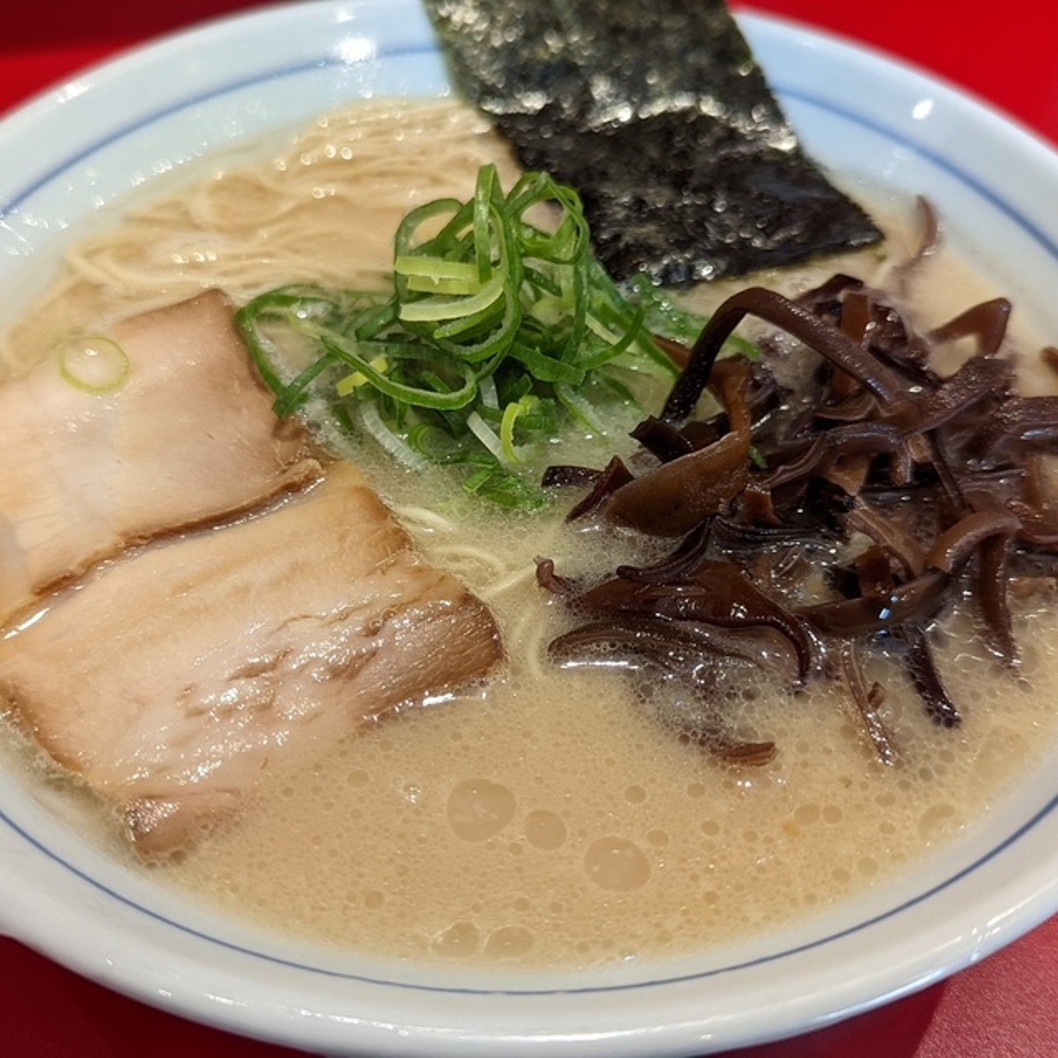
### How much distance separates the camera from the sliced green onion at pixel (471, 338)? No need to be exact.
0.26 m

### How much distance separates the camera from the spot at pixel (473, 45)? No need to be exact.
0.33 m

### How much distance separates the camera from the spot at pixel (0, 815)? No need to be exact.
0.21 m

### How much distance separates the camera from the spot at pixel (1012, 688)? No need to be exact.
0.24 m

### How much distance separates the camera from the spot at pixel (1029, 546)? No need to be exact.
0.24 m

